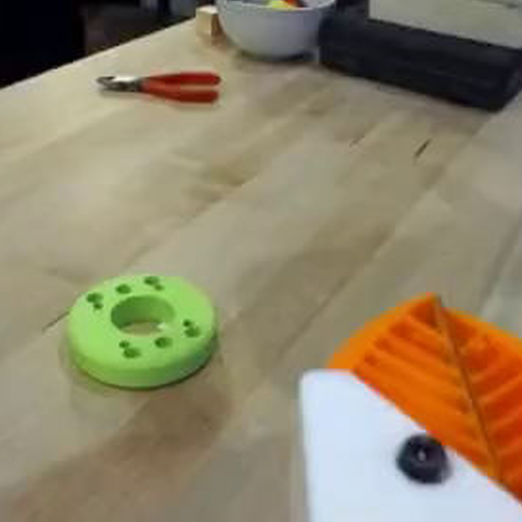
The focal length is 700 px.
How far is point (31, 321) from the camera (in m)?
0.440
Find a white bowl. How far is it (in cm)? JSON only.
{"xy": [275, 33], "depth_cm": 83.0}
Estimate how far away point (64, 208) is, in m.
0.554
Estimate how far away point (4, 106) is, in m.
0.708
